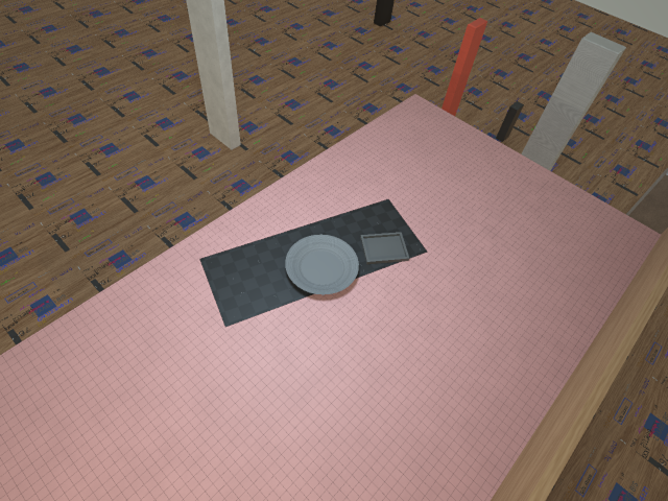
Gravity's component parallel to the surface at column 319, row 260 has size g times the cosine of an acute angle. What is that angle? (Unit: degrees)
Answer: ~90 deg
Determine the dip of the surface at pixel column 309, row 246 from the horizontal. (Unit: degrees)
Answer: ~26 deg
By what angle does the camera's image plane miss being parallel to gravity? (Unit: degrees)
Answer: ~53 deg
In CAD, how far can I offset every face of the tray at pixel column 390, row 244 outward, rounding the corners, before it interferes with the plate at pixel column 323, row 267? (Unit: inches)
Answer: ~1.1 in
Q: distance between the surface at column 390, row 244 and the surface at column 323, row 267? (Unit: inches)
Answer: ~8.1 in
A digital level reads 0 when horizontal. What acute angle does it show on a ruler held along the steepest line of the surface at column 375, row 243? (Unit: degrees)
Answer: ~1 deg
